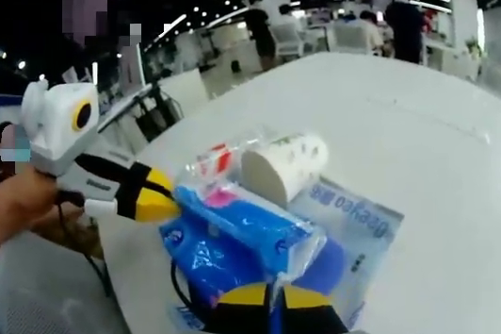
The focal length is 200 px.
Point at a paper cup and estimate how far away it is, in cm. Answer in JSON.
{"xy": [281, 168], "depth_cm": 18.1}
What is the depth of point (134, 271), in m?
0.207
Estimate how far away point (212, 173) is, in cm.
22.2
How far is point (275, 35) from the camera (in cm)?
221.4
